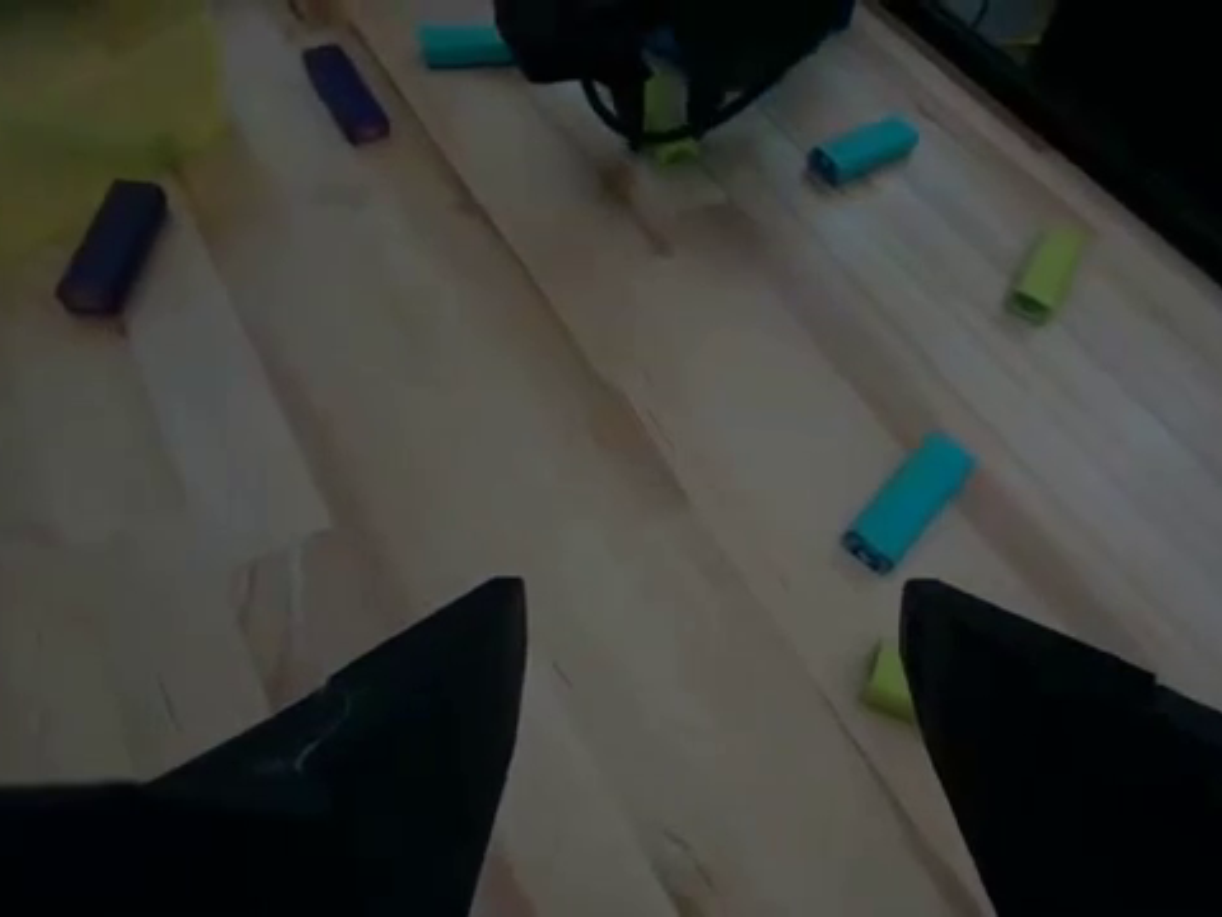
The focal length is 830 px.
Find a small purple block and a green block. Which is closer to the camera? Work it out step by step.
Small purple block: at (337, 80), depth ≈ 48.0 cm
Green block: at (884, 696), depth ≈ 32.3 cm
Depths: 32.3 < 48.0
Closer to the camera: green block
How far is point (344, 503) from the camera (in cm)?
34.8
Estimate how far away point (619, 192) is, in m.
0.478
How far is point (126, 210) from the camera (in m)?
0.403
